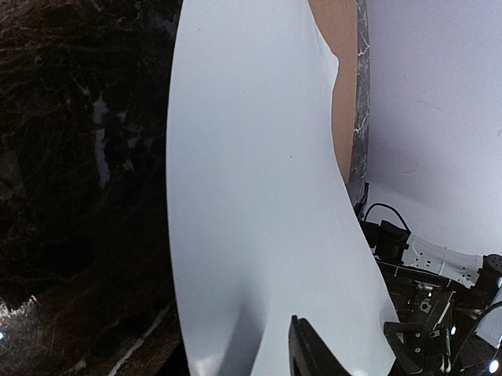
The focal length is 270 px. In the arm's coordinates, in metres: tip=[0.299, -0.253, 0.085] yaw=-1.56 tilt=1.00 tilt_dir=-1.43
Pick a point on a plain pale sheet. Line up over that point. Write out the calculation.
Plain pale sheet: at (269, 247)
Going straight down, the gripper lands at: (137, 271)
Error right in the image ≈ 0.063 m
Error up in the image ≈ -0.002 m
Image right, in the arm's axes = (cos(yaw), sin(yaw)) = (cos(-1.56), sin(-1.56)) = (0.011, -1.000)
Image up, in the arm's axes = (-sin(yaw), cos(yaw)) = (1.000, 0.011)
Move = error right · image right + error up · image up = 0.063 · (0.011, -1.000) + (-0.002) · (1.000, 0.011) = (-0.001, -0.063) m
Target = tip + move = (0.299, -0.253) + (-0.001, -0.063) = (0.298, -0.316) m
Length of the move = √((-0.001)² + (-0.063)²) = 0.063 m
Already lined up (within 0.02 m)? 0.063 ≥ 0.02, so no
